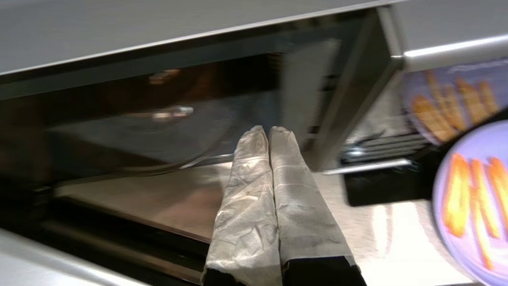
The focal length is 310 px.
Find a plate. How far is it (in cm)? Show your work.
Location: (504, 140)
Edge pixels: (485, 125), (485, 284)
Span in the image = 284 - 125 = 159 px
True span: about 18.2 cm
Depth = focal length * true span / span in the image = 310 * 18.2 / 159 = 35.5 cm
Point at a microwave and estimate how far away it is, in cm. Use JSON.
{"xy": [129, 194], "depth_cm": 42.6}
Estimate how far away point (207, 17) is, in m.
0.149
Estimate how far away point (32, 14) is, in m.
0.157
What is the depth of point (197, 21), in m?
0.148
